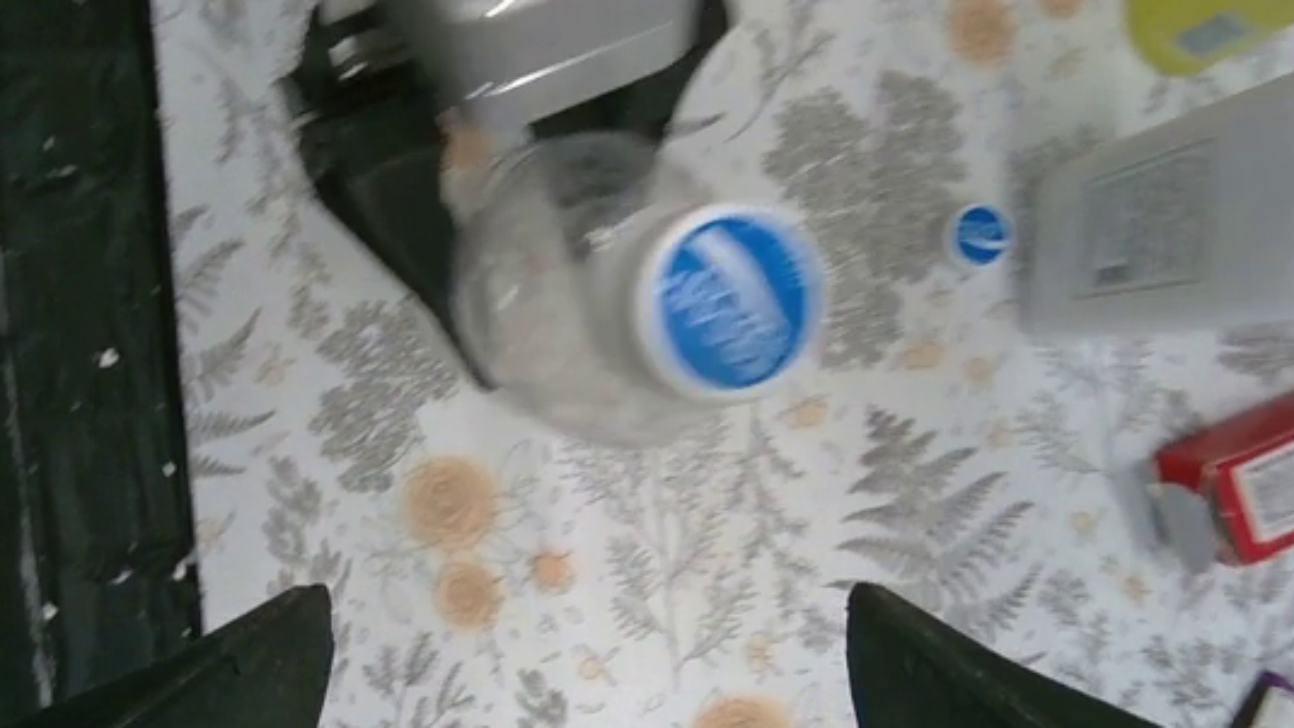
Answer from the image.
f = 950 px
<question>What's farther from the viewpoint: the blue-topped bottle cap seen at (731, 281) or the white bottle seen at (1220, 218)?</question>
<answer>the white bottle</answer>
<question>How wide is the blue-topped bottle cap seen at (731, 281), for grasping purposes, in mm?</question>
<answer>27 mm</answer>
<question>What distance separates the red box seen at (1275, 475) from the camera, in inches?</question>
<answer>15.8 in</answer>
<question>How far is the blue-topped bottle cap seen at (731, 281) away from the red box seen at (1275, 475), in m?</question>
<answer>0.380 m</answer>
